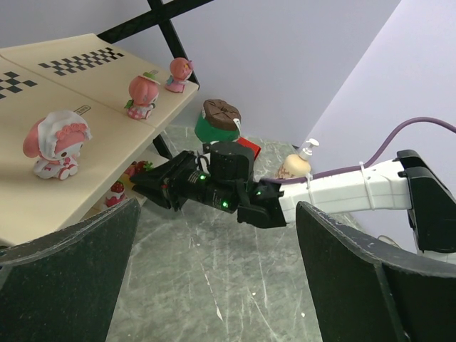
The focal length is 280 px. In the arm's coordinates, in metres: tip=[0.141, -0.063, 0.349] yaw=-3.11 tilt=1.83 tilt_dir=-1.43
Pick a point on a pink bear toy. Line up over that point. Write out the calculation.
Pink bear toy: at (55, 138)
Where the gripper would land: (159, 305)
Offset right in the picture ≈ -0.121 m
Offset up in the picture ≈ 0.089 m
Picture right, in the arm's axes = (cos(yaw), sin(yaw)) = (cos(-3.11), sin(-3.11)) = (-1.000, -0.032)
Picture up, in the arm's axes = (-sin(yaw), cos(yaw)) = (0.032, -1.000)
Move = offset right × picture right + offset up × picture up = -0.121 × (-1.000, -0.032) + 0.089 × (0.032, -1.000) = (0.124, -0.085) m
New position = tip + move = (0.141, -0.063) + (0.124, -0.085) = (0.265, -0.148) m
Distance to move = √(0.124² + (-0.085)²) = 0.150 m
Already lined up (within 0.02 m)? 0.150 ≥ 0.02, so no
